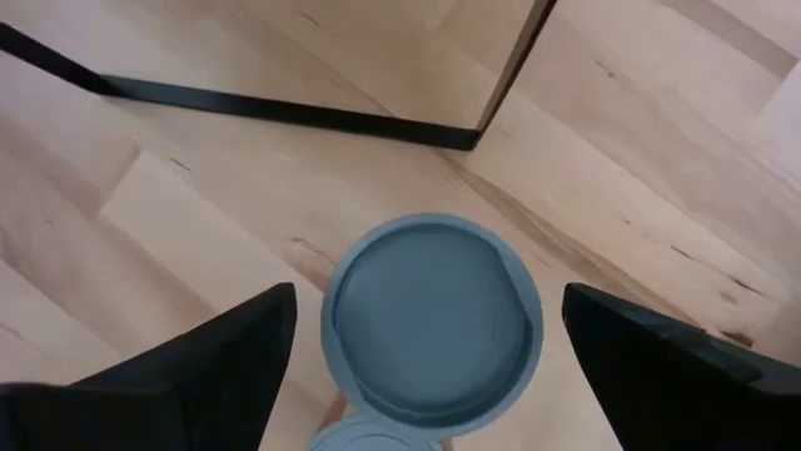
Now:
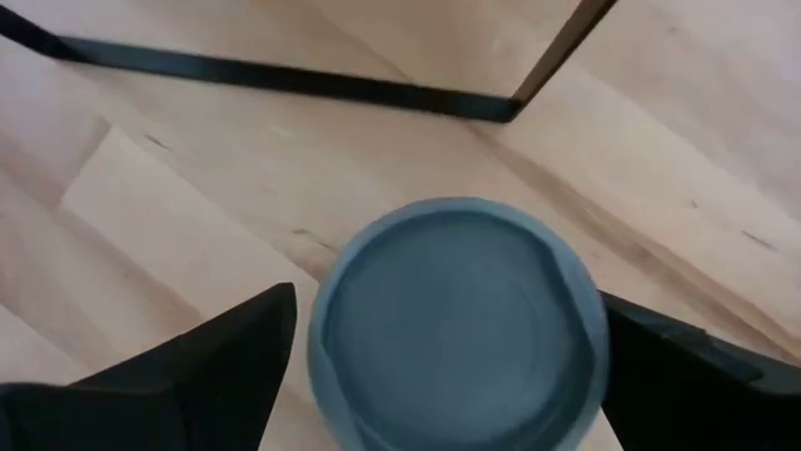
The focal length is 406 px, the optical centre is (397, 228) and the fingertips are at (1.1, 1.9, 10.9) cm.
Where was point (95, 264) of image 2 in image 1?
[126, 265]
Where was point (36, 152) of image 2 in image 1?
[81, 170]
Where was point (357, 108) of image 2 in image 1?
[346, 137]
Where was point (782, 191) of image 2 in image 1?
[705, 212]
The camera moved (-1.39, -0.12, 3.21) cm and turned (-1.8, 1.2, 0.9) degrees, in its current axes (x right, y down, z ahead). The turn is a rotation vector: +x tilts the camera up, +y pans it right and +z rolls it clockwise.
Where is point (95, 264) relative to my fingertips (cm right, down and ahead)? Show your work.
Match in image 1: (126, 265)
Lens distortion: small
Corrected for the turn = (126, 265) rotated by (1.8, -1.2, -0.9) degrees = (115, 257)
Disparity in x = 115 - 95 = 20 px
Pixels from centre = 115 - 397 = -282 px
Depth = (focal length · move right - pixels from centre · move ahead) / disparity = (406 · (-1.39) - (-282) · 3.21) / 20 = (-564.34 - (-905.22)) / 20 = 340.88 / 20 = 17.0 cm
Right of the camera ≈ -12.8 cm
Down from the camera ≈ 1.6 cm
Offset = (right, down, depth) - fingertips = (-12.8, 1.6, 17.0) - (1.1, 1.9, 10.9) = (-13.9, -0.3, 6.1) cm
Would closing now pinch that exact spot? no
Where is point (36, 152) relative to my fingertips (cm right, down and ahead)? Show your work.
Match in image 1: (81, 170)
Lens distortion: small
Corrected for the turn = (81, 170) rotated by (1.8, -1.2, -0.9) degrees = (65, 161)
Disparity in x = 65 - 36 = 29 px
Pixels from centre = 65 - 397 = -332 px
Depth = (focal length · move right - pixels from centre · move ahead) / disparity = (406 · (-1.39) - (-332) · 3.21) / 29 = (-564.34 - (-1065.72)) / 29 = 501.38 / 29 = 17.3 cm
Right of the camera = (x - centre x) · depth / focal length = (36 - 397) · 17.3 / 406 = -15.4 cm
Down from the camera = (y - centre y) · depth / focal length = (152 - 228) · 17.3 / 406 = -3.2 cm
Offset = (right, down, depth) - fingertips = (-15.4, -3.2, 17.3) - (1.1, 1.9, 10.9) = (-16.5, -5.1, 6.4) cm
Would closing now pinch that exact spot? no
